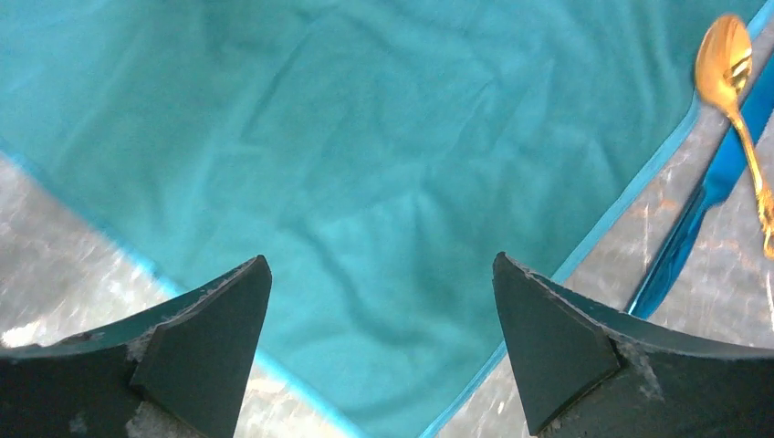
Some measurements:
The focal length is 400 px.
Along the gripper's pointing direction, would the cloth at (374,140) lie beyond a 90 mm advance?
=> yes
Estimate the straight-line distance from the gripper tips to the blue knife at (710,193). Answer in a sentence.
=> The gap is 245 mm.
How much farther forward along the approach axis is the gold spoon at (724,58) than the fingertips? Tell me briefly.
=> The gold spoon at (724,58): 154 mm.
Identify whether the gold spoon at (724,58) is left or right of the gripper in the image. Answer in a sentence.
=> I'd say right.
